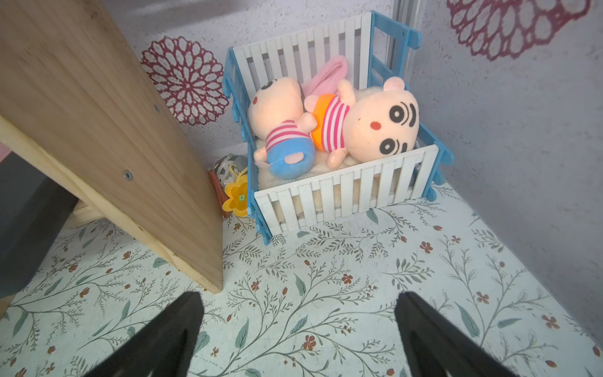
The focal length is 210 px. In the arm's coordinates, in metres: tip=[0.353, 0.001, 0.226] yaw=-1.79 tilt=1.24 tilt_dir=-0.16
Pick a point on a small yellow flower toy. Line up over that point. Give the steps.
Small yellow flower toy: pixel (235, 189)
Spot straight below the gripper: (329, 365)
Offset right in the image ≈ -0.145 m
Offset up in the image ≈ 0.228 m
Image right, in the arm's axes = (cos(yaw), sin(yaw)) = (cos(-1.79), sin(-1.79)) = (-0.217, -0.976)
Image up, in the arm's axes = (-sin(yaw), cos(yaw)) = (0.976, -0.217)
Move = offset right * image right + offset up * image up = -0.145 * (-0.217, -0.976) + 0.228 * (0.976, -0.217) = (0.254, 0.092) m
Goal = tip + move = (0.353, 0.001) + (0.254, 0.092) = (0.607, 0.093) m
Distance to move = sqrt(0.254^2 + 0.092^2) = 0.270 m
Lined up to begin with (within 0.02 m)? 0.270 >= 0.02, so no
